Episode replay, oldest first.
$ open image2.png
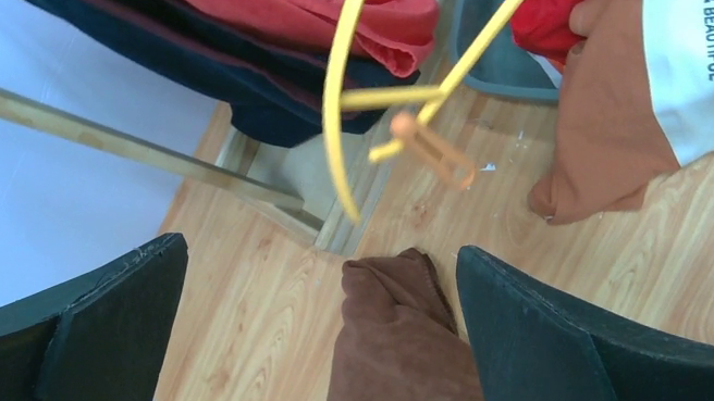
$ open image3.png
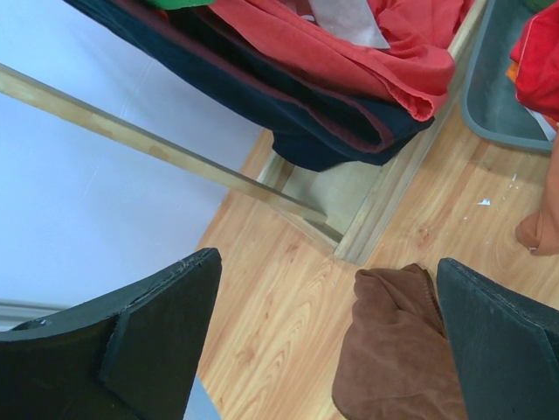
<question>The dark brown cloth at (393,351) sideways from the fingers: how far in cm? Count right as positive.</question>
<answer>+6.8</answer>
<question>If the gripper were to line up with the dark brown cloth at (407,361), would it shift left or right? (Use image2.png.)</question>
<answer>right</answer>
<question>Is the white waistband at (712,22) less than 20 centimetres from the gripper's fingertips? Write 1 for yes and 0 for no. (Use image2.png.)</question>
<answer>0</answer>
